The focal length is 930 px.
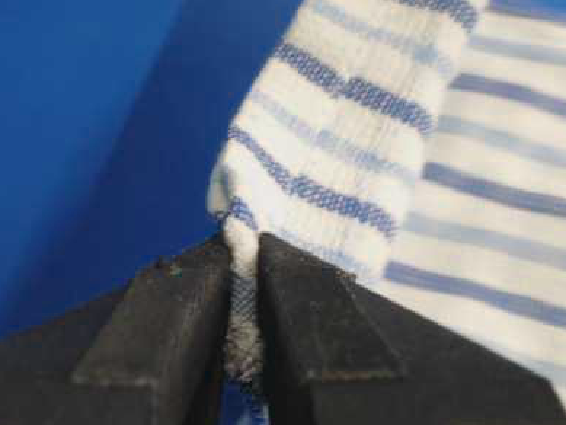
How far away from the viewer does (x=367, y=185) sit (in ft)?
0.622

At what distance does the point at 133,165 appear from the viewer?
0.226 metres

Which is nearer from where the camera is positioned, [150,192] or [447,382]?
[447,382]

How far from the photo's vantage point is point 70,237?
0.718ft

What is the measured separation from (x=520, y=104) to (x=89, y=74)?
0.350 feet

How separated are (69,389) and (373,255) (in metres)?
0.113

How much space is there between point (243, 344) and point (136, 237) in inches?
3.50

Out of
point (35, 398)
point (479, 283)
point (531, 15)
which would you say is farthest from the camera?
point (531, 15)

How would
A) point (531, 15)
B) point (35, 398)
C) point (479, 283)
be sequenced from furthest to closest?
point (531, 15)
point (479, 283)
point (35, 398)

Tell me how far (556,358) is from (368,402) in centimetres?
12.1

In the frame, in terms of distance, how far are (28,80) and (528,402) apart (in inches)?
7.19

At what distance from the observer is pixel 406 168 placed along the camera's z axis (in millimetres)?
195

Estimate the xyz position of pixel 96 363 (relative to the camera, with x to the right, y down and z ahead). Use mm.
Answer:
(-18, 15, 89)

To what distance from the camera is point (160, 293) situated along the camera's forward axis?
4.46 inches

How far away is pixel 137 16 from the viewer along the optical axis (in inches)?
9.53

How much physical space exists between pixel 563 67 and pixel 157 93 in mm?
100

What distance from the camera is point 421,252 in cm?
20.2

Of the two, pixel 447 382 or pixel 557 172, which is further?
pixel 557 172

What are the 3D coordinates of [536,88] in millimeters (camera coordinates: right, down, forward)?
(60, -29, 223)

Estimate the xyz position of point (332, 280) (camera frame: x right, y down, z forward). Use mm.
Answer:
(6, 9, 119)

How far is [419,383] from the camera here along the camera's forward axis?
89 millimetres

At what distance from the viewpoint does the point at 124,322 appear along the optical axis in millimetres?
103

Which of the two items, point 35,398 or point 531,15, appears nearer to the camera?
point 35,398
